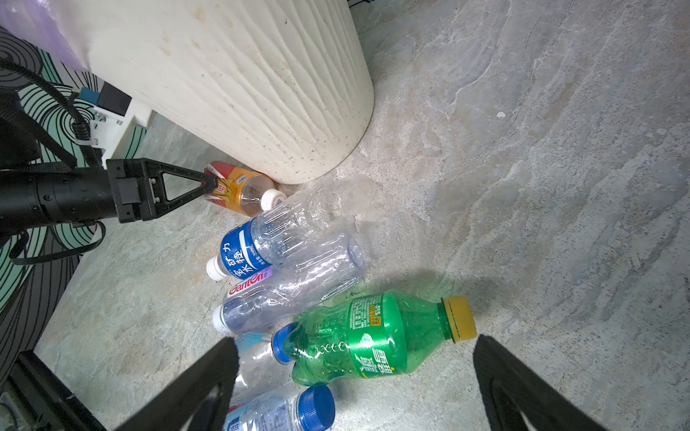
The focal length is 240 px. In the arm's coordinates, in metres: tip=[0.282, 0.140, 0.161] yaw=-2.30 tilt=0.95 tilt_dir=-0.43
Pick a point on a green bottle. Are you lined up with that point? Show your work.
Green bottle: at (370, 337)
Where the gripper would land, going straight down: (403, 340)
Gap right in the image ≈ -0.025 m
Gap up in the image ≈ 0.001 m
Image right, in the arm's axes = (cos(yaw), sin(yaw)) = (cos(-2.30), sin(-2.30)) = (-0.666, -0.746)
Image up, in the arm's axes = (-sin(yaw), cos(yaw)) = (0.746, -0.666)
Move = gap right · image right + gap up · image up = -0.025 · (-0.666, -0.746) + 0.001 · (0.746, -0.666) = (0.017, 0.018) m
New position = tip + move = (0.282, 0.140) + (0.017, 0.018) = (0.299, 0.158) m
Length of the move = √(0.017² + 0.018²) = 0.025 m
Lined up (within 0.02 m)? 0.025 ≥ 0.02, so no
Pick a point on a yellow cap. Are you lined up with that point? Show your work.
Yellow cap: at (463, 329)
Where the gripper would land, going straight down: (403, 340)
Gap right in the image ≈ 0.041 m
Gap up in the image ≈ 0.006 m
Image right, in the arm's axes = (cos(yaw), sin(yaw)) = (cos(-2.30), sin(-2.30)) = (-0.666, -0.746)
Image up, in the arm's axes = (-sin(yaw), cos(yaw)) = (0.746, -0.666)
Move = gap right · image right + gap up · image up = 0.041 · (-0.666, -0.746) + 0.006 · (0.746, -0.666) = (-0.023, -0.035) m
New position = tip + move = (0.282, 0.140) + (-0.023, -0.035) = (0.259, 0.105) m
Length of the move = √((-0.023)² + (-0.035)²) = 0.042 m
Lined up (within 0.02 m)? 0.042 ≥ 0.02, so no
